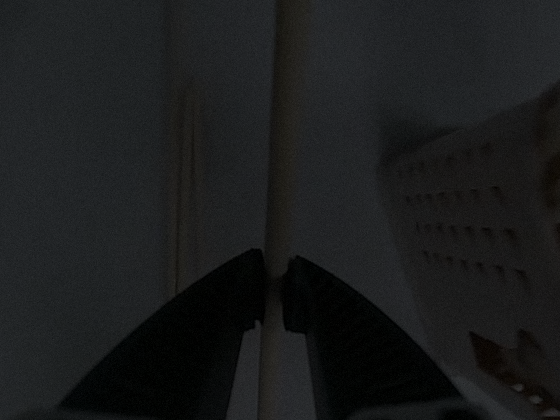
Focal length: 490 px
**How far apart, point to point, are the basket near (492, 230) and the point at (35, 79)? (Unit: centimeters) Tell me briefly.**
About 25.0 centimetres, straight-line.

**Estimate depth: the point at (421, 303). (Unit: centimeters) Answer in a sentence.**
The camera is 29.1 centimetres from the point at (421, 303).

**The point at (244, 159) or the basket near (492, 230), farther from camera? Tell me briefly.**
Looks like the point at (244, 159).

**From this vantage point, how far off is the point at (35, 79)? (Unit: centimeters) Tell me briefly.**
Maybe 28.2 centimetres.

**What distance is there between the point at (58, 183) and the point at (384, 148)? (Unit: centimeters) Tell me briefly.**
About 18.9 centimetres.

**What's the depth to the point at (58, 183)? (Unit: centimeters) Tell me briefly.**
Depth: 28.2 centimetres.

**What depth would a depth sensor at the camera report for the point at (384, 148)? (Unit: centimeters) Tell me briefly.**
Maybe 29.9 centimetres.

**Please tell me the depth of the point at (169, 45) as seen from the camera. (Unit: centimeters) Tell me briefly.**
28.9 centimetres.

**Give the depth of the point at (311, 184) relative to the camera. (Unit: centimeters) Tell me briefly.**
29.5 centimetres, roughly.

